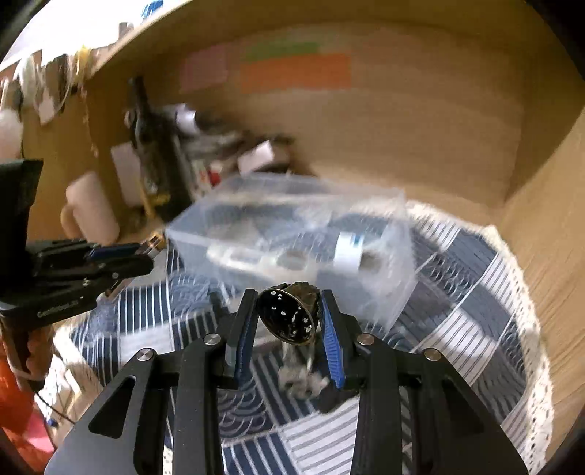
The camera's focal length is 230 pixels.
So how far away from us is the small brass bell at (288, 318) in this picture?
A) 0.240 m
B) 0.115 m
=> B) 0.115 m
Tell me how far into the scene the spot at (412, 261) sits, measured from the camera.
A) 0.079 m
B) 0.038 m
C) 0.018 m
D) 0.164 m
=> D) 0.164 m
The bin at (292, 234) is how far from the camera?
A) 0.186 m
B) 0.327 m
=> B) 0.327 m
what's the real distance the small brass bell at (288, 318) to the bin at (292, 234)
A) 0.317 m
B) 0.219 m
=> B) 0.219 m
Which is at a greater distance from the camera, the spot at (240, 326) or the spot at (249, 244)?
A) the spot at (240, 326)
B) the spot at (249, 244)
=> B) the spot at (249, 244)
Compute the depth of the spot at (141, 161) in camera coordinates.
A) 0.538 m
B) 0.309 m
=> B) 0.309 m
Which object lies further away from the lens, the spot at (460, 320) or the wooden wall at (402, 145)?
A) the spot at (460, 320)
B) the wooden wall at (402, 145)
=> B) the wooden wall at (402, 145)
